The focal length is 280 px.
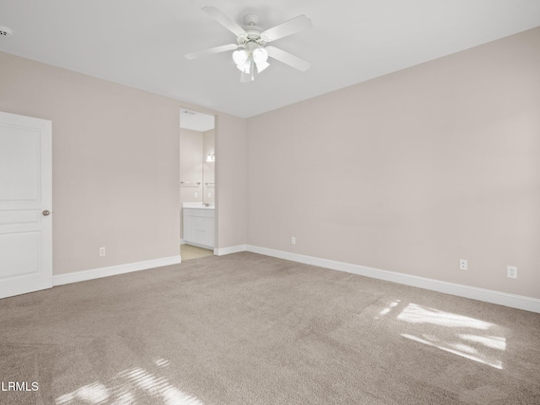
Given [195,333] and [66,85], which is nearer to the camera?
[195,333]

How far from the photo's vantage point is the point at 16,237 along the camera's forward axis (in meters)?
3.12

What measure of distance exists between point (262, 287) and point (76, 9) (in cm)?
337

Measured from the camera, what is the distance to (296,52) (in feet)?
10.5

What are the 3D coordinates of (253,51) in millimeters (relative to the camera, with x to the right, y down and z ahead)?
(-151, -1410, 2608)

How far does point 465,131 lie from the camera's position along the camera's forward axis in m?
3.14

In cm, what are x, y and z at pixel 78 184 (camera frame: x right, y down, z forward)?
(-254, -24, 367)

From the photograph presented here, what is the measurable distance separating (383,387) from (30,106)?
4534 mm

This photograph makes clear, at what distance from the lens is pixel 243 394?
1608 mm

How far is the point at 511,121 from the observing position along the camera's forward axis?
2881mm

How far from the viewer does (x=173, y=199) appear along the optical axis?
4.68 metres

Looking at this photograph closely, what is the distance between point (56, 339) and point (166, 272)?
196cm

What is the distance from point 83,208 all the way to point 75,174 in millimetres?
448

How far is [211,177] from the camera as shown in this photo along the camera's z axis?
700 centimetres

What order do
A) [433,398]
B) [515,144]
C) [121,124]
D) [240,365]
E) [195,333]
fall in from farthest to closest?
[121,124]
[515,144]
[195,333]
[240,365]
[433,398]

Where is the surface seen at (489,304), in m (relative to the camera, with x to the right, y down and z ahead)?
(2.29, 1.07, 2.95)

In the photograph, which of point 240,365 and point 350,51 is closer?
point 240,365

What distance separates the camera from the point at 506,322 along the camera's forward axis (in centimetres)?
256

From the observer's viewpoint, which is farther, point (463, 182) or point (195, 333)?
point (463, 182)

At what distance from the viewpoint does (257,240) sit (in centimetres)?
560

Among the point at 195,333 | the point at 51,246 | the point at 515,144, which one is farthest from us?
the point at 51,246

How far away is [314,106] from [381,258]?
2.60 m

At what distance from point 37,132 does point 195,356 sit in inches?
125
